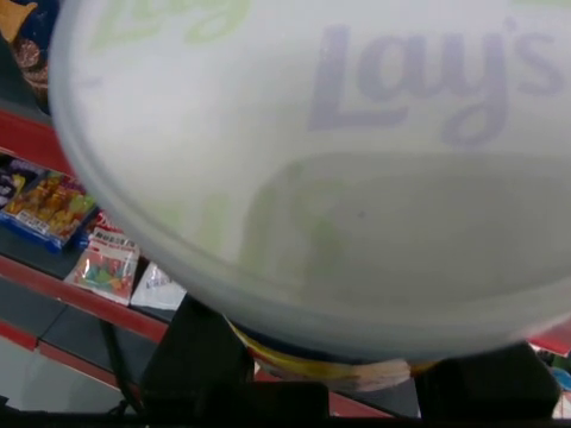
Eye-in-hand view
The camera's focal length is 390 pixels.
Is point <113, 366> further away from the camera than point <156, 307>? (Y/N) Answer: Y.
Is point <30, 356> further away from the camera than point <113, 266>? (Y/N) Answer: Y.
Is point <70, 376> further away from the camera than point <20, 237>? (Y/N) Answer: Y.
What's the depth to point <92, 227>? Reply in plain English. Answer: It's roughly 75.6 cm from the lens.
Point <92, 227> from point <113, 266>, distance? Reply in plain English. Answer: Around 11.0 cm.
